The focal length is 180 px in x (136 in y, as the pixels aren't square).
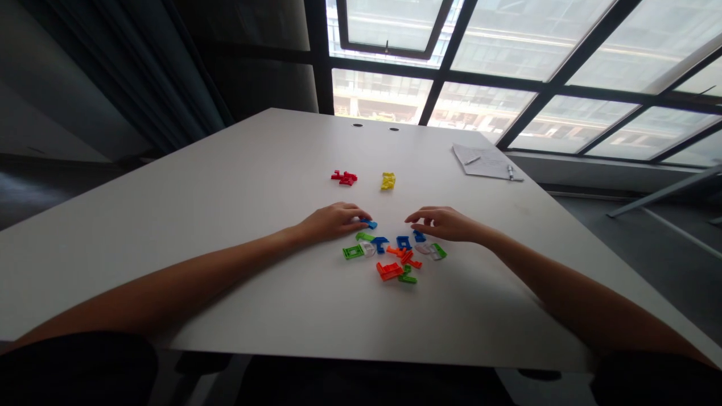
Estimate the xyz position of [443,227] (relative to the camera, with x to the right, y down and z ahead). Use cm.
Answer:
(15.4, 6.0, 31.7)

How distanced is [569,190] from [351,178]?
8.379 feet

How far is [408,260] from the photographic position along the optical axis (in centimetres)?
33.4

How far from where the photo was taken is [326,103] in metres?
1.420

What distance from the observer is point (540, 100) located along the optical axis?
124.3cm

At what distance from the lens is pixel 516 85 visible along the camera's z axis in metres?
1.175

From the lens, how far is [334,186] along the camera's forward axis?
20.71 inches

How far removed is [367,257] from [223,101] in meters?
1.944

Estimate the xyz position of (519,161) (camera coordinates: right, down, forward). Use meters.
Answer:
(1.426, -0.491, 1.491)

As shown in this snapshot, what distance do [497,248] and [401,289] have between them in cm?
18.3

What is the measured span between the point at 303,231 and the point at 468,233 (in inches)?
11.38

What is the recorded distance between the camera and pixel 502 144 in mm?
1580

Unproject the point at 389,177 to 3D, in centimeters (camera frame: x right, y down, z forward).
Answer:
(8.8, -10.4, 53.7)

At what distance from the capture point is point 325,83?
1.331 metres

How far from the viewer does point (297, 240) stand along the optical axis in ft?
1.050

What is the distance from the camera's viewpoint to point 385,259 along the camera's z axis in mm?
337

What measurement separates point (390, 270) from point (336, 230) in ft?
0.448
